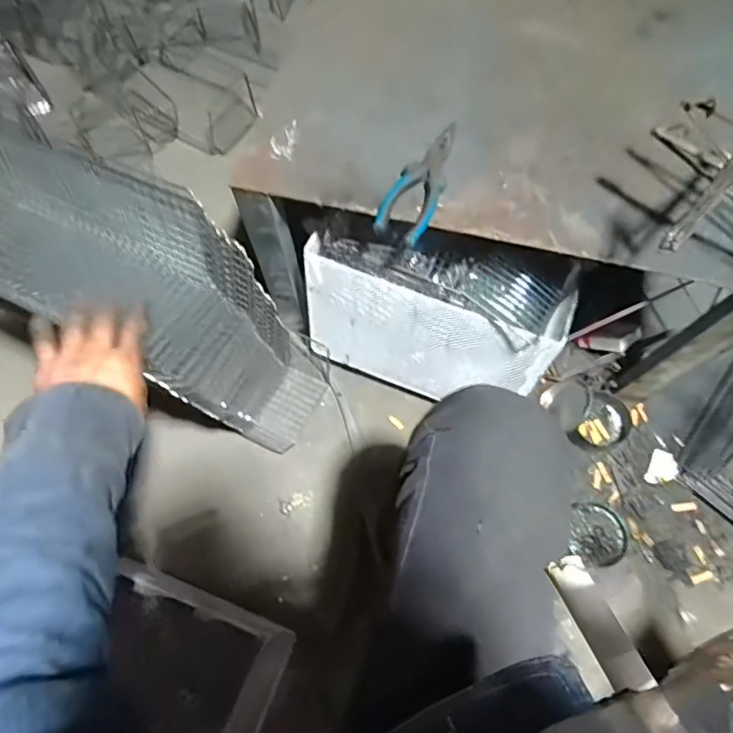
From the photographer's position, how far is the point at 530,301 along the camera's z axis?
684 mm

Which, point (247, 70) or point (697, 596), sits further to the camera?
point (247, 70)

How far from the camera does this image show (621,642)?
0.358ft

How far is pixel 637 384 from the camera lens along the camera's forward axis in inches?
32.35

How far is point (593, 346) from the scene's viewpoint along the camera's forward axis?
921 mm

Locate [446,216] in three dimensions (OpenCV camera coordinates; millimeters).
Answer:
(93, -174, 595)

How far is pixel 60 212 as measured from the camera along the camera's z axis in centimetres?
64.3

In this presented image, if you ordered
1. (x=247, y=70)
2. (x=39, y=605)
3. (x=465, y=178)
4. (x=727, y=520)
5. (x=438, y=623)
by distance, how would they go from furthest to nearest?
(x=247, y=70) > (x=727, y=520) > (x=465, y=178) > (x=438, y=623) > (x=39, y=605)

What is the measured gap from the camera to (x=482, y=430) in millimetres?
388

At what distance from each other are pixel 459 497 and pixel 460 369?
1.381 ft

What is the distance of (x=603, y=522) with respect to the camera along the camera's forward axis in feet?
2.589

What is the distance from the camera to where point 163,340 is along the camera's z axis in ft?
1.852

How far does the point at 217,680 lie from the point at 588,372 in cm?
77.0

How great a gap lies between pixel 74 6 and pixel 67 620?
55.64 inches

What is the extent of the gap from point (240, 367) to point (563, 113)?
54.5 centimetres

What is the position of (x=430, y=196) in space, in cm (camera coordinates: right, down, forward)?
(7.3, -19.4, 58.7)

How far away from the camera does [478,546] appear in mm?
375

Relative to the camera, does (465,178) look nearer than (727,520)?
Yes

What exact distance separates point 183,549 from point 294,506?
0.178m

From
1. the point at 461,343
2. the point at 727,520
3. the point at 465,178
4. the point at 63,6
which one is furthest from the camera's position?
the point at 63,6

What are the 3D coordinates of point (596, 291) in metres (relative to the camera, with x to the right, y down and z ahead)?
(0.483, -0.158, 1.077)

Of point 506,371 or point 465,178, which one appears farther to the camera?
point 506,371

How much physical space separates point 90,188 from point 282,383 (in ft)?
1.444
